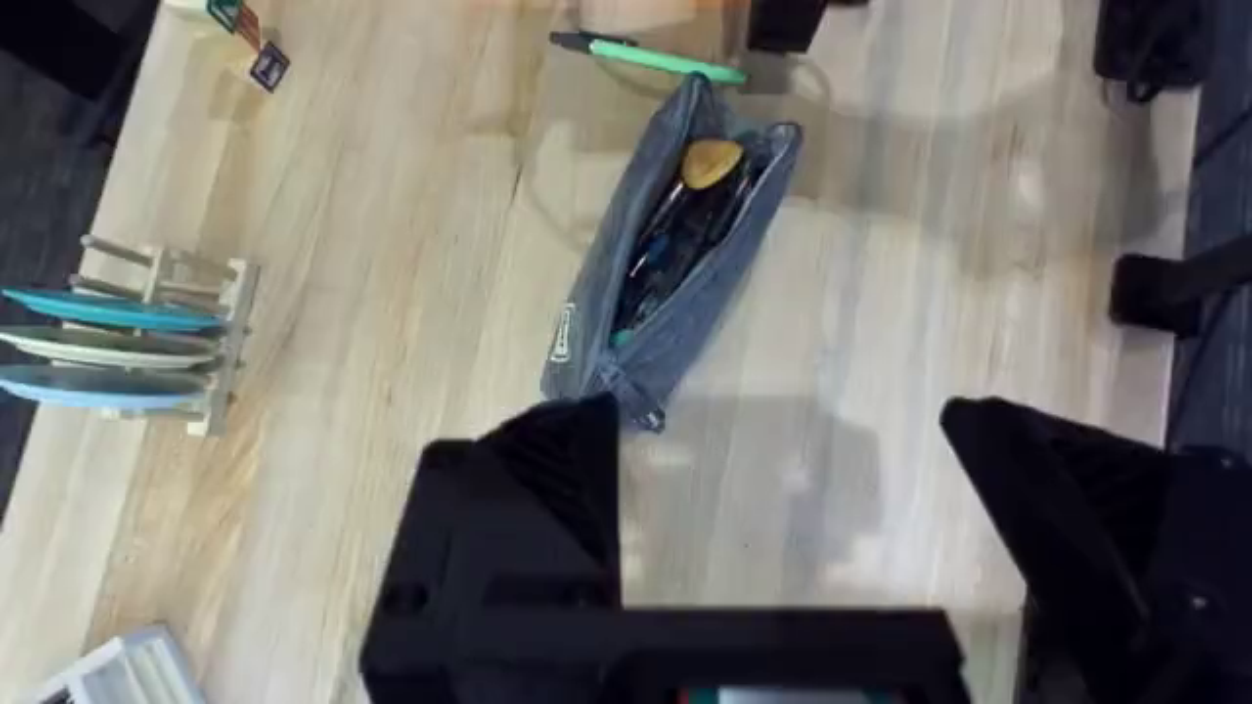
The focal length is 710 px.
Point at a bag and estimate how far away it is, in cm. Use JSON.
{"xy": [636, 368], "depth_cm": 40.8}
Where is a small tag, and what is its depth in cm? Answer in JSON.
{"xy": [558, 354], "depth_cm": 45.1}
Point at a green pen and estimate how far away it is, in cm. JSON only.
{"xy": [589, 42], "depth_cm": 51.6}
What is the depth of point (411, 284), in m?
0.51
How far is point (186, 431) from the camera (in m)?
0.51
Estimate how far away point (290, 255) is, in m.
0.52
